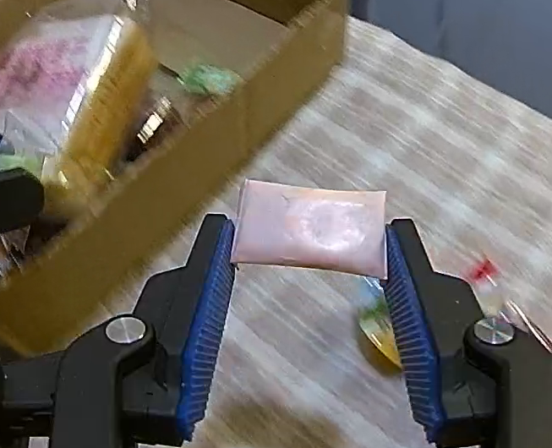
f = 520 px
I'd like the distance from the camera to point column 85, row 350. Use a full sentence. The range from the camera to point column 85, row 350 is 79 mm.
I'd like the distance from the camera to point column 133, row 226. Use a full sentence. The range from the camera to point column 133, row 226 is 214 mm.
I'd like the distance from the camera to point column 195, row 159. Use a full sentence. The range from the camera to point column 195, row 159 is 224 mm.
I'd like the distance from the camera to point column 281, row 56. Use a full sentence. The range from the camera to point column 281, row 56 is 231 mm.
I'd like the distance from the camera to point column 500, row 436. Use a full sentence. The range from the camera to point column 500, row 436 is 63 mm.
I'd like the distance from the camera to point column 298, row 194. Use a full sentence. The range from the camera to point column 298, row 194 is 128 mm.
